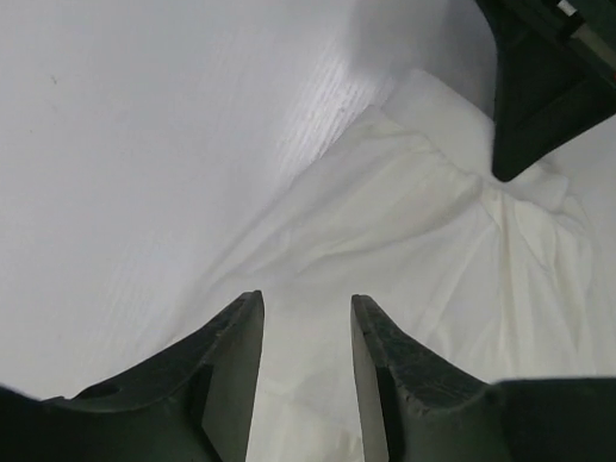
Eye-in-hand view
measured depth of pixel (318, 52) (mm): 315
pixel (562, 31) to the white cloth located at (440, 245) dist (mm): 137
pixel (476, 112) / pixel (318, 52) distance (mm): 110
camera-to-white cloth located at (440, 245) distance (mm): 299
